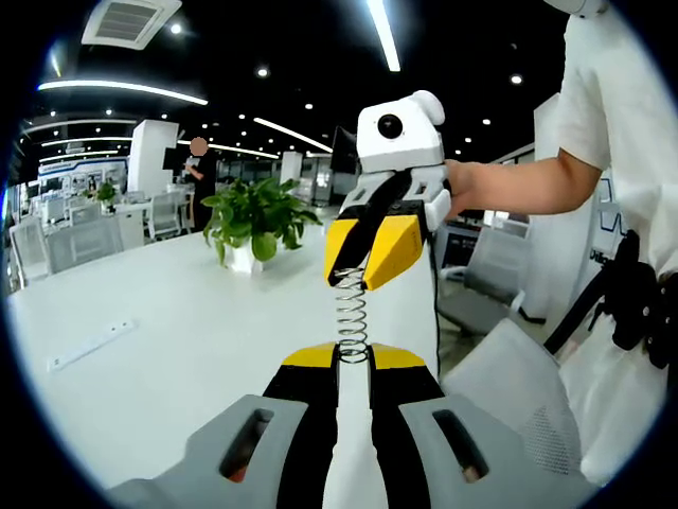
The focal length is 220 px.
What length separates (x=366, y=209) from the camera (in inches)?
6.08

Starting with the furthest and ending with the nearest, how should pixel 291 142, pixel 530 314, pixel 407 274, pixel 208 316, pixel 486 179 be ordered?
pixel 291 142 → pixel 530 314 → pixel 407 274 → pixel 208 316 → pixel 486 179

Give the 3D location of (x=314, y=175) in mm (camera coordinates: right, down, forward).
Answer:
(-922, -1972, 5687)

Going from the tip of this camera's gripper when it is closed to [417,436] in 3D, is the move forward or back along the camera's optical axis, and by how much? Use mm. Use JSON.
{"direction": "back", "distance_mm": 71}

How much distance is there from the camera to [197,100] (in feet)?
8.683

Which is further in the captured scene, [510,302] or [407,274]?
[510,302]

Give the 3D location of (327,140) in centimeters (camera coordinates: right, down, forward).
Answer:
(-56.9, -294.8, 554.7)

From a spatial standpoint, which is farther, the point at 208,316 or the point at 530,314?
the point at 530,314

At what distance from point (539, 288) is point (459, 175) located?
2428mm

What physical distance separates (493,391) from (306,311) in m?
0.419

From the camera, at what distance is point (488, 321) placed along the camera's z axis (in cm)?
112.5

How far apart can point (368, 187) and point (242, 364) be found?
13.13 inches

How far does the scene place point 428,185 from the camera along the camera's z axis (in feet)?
0.511

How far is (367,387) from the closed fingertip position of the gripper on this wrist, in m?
0.249

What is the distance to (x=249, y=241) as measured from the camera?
1.989 ft

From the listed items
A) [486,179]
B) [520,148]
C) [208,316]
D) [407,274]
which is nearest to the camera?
[486,179]

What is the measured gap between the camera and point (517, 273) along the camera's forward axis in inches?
54.12

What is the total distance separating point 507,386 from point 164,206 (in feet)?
10.743

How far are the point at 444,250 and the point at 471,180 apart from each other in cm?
266.7

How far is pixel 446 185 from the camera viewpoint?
171 mm

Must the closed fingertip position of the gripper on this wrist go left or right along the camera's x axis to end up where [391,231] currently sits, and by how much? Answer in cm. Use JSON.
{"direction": "right", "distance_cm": 2.0}

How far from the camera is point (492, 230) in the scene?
1515 millimetres

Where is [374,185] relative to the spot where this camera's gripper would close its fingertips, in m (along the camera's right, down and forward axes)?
(0.018, -0.113, 0.068)

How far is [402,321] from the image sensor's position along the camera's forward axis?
1.684 ft

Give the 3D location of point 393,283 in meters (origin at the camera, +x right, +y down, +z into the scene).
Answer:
(0.149, 0.112, 0.738)

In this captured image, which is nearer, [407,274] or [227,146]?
[407,274]

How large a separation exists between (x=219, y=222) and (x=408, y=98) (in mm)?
633
